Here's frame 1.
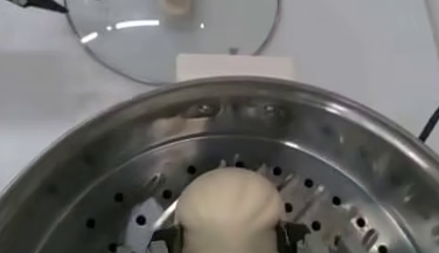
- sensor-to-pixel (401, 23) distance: 54cm
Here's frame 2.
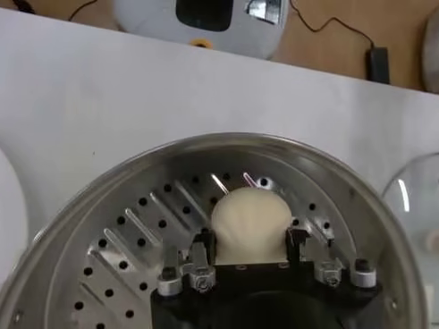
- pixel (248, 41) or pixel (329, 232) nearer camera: pixel (329, 232)
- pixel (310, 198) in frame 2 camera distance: 27cm
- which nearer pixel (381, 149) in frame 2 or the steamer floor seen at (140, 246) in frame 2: the steamer floor seen at (140, 246) in frame 2
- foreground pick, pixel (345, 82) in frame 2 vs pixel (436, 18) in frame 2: pixel (345, 82) in frame 2
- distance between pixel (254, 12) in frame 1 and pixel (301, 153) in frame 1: 28cm
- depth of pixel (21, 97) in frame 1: 44cm
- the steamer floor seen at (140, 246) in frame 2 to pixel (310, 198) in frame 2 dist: 16cm
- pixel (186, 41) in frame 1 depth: 48cm
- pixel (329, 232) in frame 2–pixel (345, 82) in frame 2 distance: 27cm
